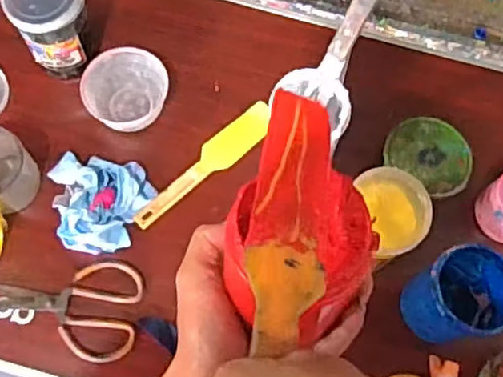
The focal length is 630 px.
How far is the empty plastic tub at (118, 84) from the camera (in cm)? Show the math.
Opposite edges: (79, 90), (169, 90)
Real span: about 12.7 cm
Span in pixels = 169 - 79 = 90 px
Depth = focal length * real span / span in pixels = 630 * 12.7 / 90 = 88.9 cm
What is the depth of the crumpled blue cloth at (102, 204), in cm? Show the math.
Opposite edges: (54, 198), (154, 198)
Real span: about 13.1 cm
Span in pixels = 154 - 54 = 100 px
Depth = focal length * real span / span in pixels = 630 * 13.1 / 100 = 82.5 cm
